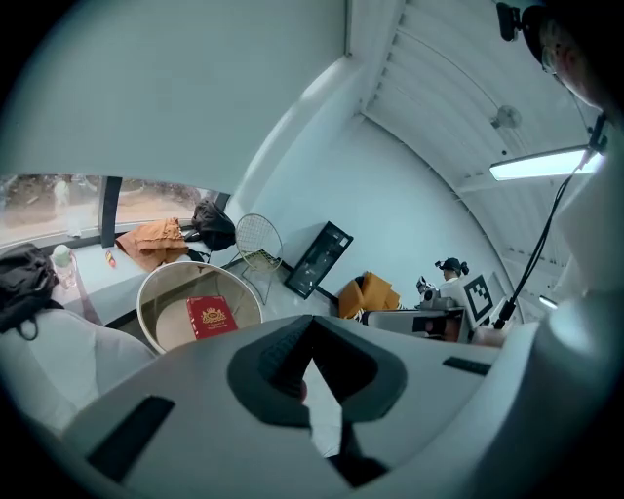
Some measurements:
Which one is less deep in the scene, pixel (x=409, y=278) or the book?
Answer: The book.
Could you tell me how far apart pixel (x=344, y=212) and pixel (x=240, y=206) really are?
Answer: 1.43 meters.
